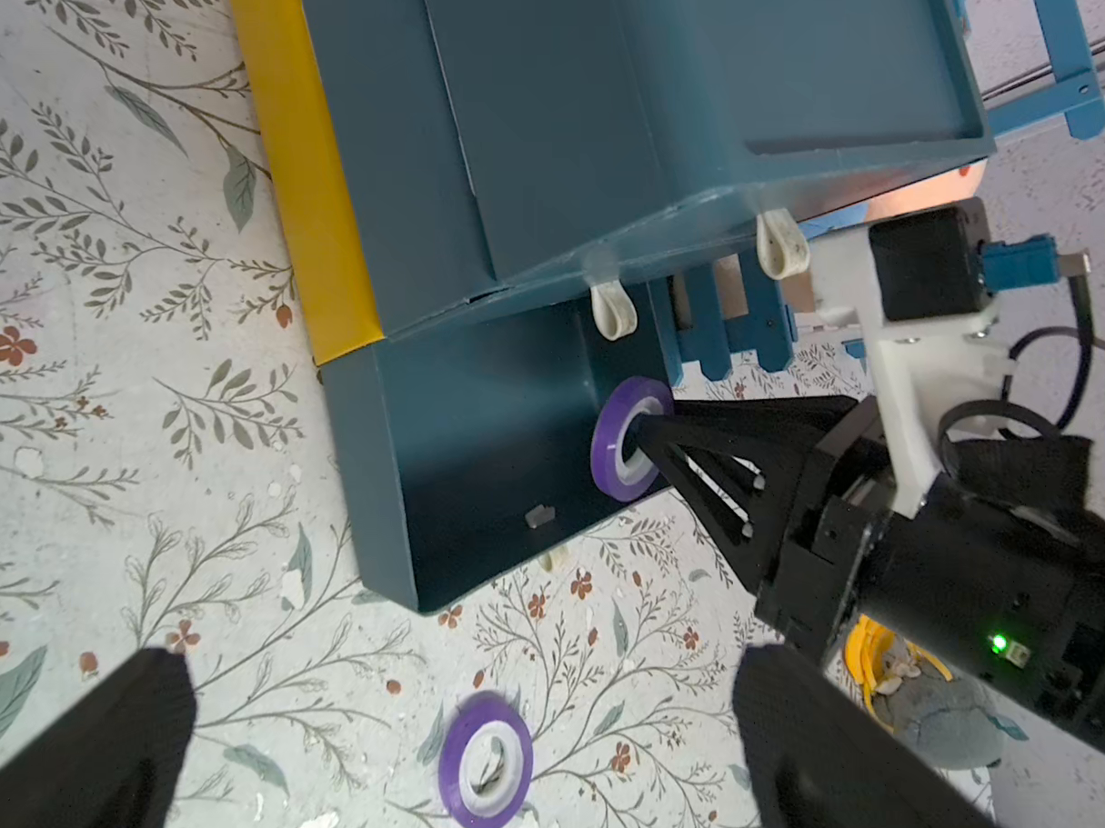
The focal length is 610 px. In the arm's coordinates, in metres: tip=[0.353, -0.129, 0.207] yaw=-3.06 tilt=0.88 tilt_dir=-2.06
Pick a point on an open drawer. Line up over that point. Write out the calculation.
Open drawer: pixel (480, 453)
Where the gripper would land: (215, 562)
Gap right in the image ≈ 0.131 m
Gap up in the image ≈ 0.046 m
Image right, in the arm's axes = (cos(yaw), sin(yaw)) = (cos(-3.06), sin(-3.06)) = (-0.997, -0.082)
Image up, in the arm's axes = (-sin(yaw), cos(yaw)) = (0.082, -0.997)
Move = gap right × image right + gap up × image up = 0.131 × (-0.997, -0.082) + 0.046 × (0.082, -0.997) = (-0.127, -0.057) m
Goal = tip + move = (0.353, -0.129) + (-0.127, -0.057) = (0.226, -0.186) m
Distance to move = √((-0.127)² + (-0.057)²) = 0.139 m
Lined up already (within 0.02 m)? 0.139 ≥ 0.02, so no
